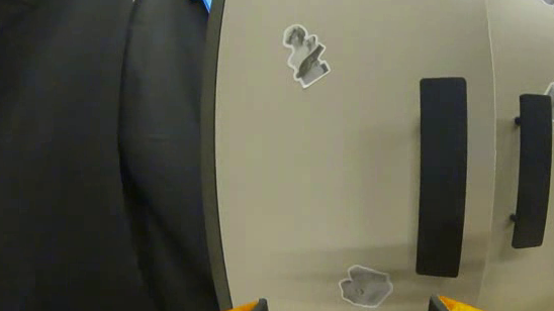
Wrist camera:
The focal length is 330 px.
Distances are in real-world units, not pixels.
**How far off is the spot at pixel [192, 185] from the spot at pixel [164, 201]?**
~0.098 m

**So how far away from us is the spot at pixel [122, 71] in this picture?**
~0.816 m

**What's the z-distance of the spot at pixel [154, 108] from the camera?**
~0.827 m

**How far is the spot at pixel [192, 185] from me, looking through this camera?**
~0.838 m

